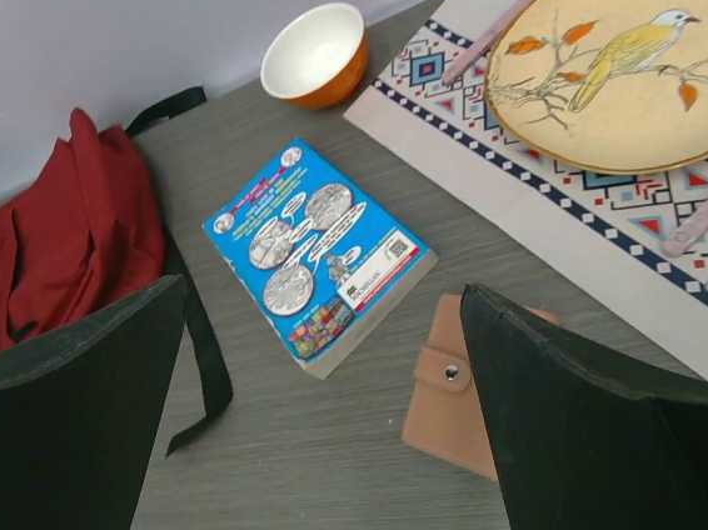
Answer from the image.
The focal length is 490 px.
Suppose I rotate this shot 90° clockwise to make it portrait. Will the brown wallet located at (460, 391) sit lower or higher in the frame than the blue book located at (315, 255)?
Lower
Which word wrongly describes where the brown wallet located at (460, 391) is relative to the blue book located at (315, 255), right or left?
Left
